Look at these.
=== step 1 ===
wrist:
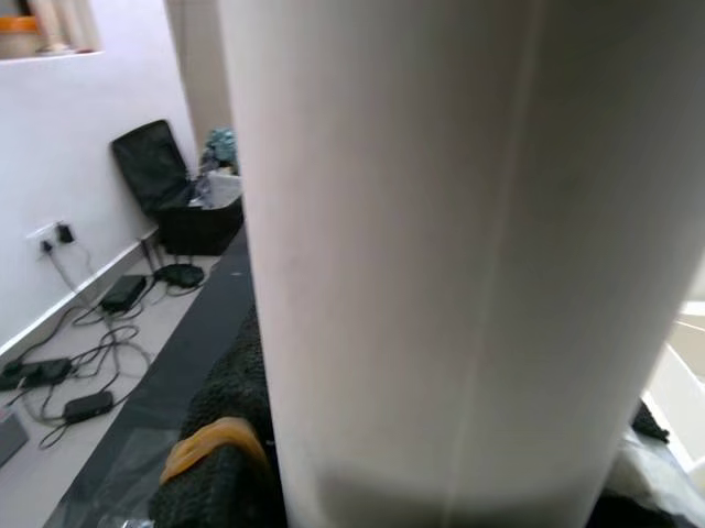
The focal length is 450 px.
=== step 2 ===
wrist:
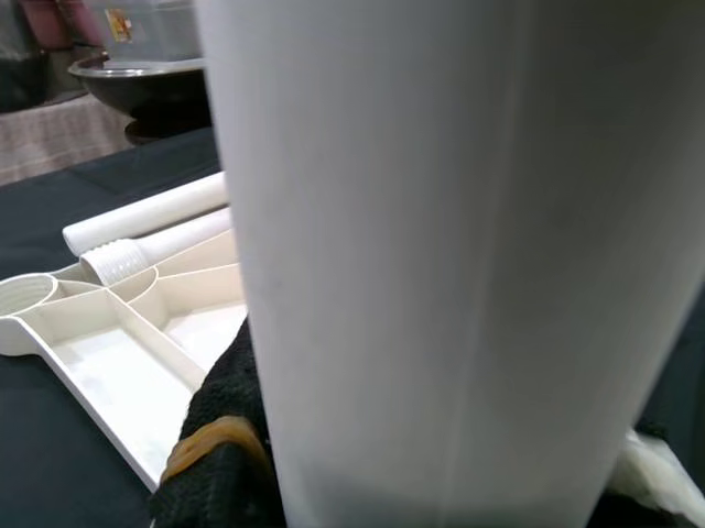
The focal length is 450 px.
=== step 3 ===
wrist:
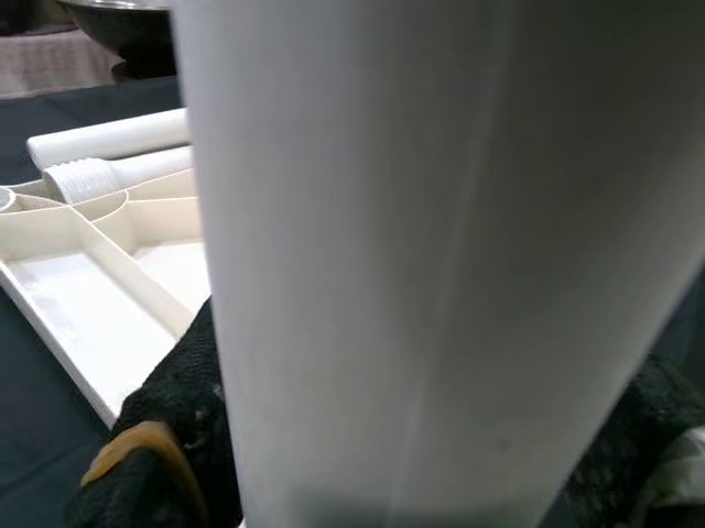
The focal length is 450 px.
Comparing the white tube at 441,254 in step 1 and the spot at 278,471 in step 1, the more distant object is the spot at 278,471 in step 1.
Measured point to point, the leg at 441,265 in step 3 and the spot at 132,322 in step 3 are 23.1 cm apart.
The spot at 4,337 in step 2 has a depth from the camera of 30.1 cm.
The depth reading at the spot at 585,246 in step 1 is 4.7 cm.
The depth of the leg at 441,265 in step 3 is 4.9 cm.
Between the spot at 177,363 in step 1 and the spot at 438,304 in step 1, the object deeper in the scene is the spot at 177,363 in step 1.
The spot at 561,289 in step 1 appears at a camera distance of 4.8 cm.
